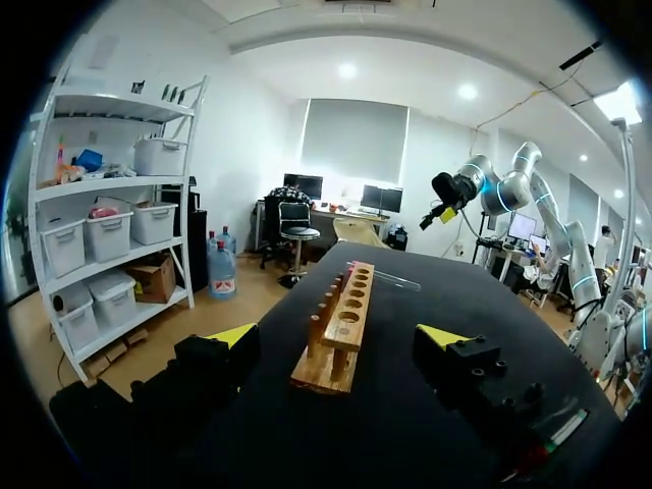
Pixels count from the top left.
Prompt: Is the surface at (452, 266) farther from the camera than the surface at (375, 67), or is it the other way around? Tell me briefly.
Response: The surface at (375, 67) is more distant.

Prompt: From the camera's point of view, is the surface at (243, 122) more than 5 meters away?
Response: no

Prompt: Depth comparison between the surface at (308, 385) and the surface at (309, 247): which is farther? Tell me briefly.
Response: The farther one is the surface at (309, 247).

Prompt: what depth is the surface at (300, 145) at
Roughly is fine. Tell me briefly.
Response: Estimated at 3.0 meters.

Prompt: Give an estimate of the distance between the surface at (452, 266) and the surface at (406, 136). Roughly is fine. Tell me briefly.
Response: The distance is about 2.5 meters.

Prompt: Distance of the surface at (406, 136) from the lens? Roughly is fine. Tell me briefly.
Response: It's 2.6 meters away.

Prompt: Work out how far the surface at (309, 247) is from the surface at (308, 385). Roughly is fine. Tell me briefly.
Response: Best guess: 2.8 meters.

